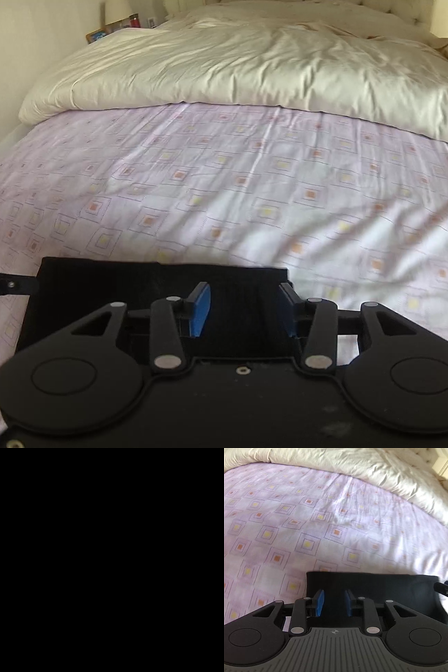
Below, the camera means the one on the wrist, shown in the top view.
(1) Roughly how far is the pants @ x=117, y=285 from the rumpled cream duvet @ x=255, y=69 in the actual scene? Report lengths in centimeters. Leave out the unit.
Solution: 40.9
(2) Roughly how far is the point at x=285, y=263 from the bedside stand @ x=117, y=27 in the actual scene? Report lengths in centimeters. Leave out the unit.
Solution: 213.0
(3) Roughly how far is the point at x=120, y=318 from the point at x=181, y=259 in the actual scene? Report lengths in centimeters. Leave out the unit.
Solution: 18.4
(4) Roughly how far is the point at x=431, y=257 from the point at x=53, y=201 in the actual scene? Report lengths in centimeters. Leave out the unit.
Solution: 54.5
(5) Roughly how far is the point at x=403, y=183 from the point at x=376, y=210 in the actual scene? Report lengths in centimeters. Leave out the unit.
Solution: 8.2
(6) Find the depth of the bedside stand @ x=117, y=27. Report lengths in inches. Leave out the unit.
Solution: 55.3
